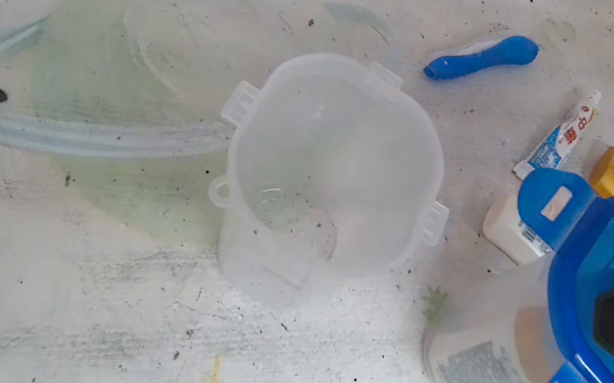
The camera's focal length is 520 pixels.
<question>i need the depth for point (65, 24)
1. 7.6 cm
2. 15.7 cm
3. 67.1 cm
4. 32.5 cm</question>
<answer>4.</answer>
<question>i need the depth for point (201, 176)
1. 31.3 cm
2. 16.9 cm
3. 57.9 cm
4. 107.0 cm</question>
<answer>1.</answer>
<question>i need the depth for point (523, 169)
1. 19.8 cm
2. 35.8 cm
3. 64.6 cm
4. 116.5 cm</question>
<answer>2.</answer>
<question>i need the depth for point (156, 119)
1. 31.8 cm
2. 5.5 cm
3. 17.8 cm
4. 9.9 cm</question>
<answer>1.</answer>
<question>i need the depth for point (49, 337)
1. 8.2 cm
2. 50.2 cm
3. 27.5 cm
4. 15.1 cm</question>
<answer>3.</answer>
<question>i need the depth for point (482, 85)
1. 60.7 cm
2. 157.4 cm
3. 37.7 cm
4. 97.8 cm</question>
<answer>3.</answer>
